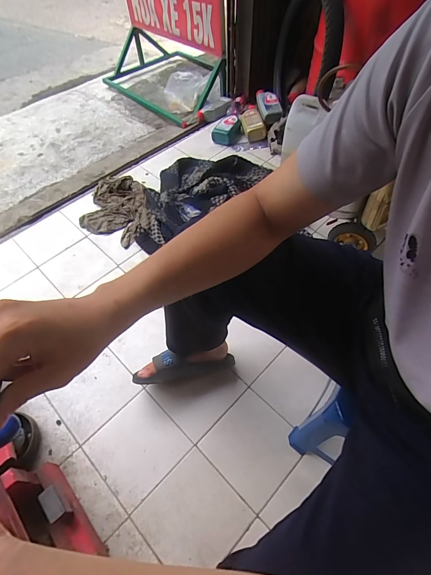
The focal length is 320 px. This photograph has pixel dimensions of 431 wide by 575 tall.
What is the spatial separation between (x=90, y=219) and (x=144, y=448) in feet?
2.601

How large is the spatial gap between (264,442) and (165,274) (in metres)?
0.622

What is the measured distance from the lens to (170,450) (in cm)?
77.3

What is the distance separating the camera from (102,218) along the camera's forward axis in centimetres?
116.8

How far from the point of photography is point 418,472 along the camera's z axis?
0.352m

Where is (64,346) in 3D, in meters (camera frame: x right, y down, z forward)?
(-0.118, 0.046, 0.253)

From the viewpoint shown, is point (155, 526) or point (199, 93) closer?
point (155, 526)

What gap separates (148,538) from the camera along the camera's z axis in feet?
2.246

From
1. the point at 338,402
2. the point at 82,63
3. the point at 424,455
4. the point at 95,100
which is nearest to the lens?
the point at 424,455

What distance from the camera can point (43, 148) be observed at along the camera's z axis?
4.986 ft

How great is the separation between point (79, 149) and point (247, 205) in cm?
142.5

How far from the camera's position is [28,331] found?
0.230 m

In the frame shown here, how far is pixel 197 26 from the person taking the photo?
4.619 ft

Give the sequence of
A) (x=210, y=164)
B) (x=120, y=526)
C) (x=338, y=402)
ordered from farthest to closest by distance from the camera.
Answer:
(x=210, y=164) > (x=120, y=526) > (x=338, y=402)

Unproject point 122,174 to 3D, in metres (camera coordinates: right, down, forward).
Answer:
(-0.373, -0.452, 1.293)

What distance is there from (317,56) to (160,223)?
93.1cm

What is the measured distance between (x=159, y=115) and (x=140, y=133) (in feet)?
0.525

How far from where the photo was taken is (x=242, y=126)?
4.644ft

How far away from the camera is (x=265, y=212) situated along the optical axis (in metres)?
0.378

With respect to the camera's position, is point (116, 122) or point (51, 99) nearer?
point (116, 122)

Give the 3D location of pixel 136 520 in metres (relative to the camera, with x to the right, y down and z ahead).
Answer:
(-0.170, 0.504, 0.701)

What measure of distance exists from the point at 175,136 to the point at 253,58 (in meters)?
0.455

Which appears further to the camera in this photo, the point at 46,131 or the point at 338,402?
the point at 46,131
